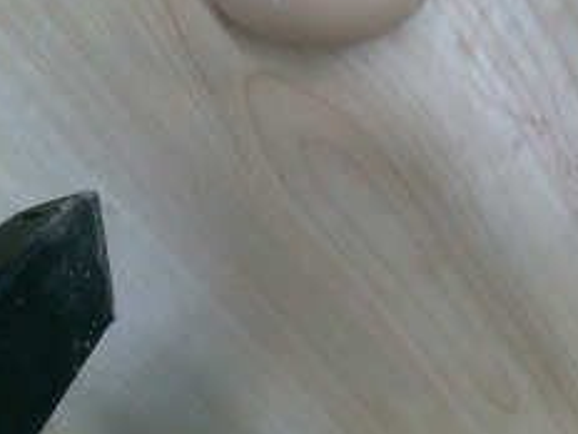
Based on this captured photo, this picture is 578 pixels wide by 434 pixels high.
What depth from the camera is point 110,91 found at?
138 mm

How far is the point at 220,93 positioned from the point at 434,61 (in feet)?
0.180

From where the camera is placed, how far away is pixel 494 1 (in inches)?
5.05

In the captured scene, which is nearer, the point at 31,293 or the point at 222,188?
the point at 31,293

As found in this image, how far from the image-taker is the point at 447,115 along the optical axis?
0.137 metres

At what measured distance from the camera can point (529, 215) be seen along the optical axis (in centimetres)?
14.5

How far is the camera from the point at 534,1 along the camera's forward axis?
12.8 centimetres

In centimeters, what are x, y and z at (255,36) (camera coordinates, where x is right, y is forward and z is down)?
(-0.8, 13.3, -4.4)

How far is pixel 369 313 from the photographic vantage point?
6.10 inches

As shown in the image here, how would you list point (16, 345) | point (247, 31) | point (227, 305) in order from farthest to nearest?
point (227, 305), point (247, 31), point (16, 345)

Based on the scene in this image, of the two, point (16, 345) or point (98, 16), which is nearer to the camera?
point (16, 345)

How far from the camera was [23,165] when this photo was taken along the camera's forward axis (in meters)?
0.144

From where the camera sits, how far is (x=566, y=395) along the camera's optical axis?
161mm

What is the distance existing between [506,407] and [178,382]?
9.9cm

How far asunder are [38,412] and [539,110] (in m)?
0.128

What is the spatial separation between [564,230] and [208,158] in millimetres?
100

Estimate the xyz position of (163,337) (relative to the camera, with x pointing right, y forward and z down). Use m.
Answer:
(-0.035, 0.158, 0.034)

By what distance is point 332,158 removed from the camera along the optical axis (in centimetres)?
14.1

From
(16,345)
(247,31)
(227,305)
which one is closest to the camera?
(16,345)

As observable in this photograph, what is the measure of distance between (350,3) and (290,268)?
7.2 centimetres

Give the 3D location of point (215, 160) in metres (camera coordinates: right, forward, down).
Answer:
(-0.019, 0.142, -0.015)

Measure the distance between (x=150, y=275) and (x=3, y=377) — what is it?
0.289 ft

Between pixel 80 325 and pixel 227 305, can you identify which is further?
pixel 227 305
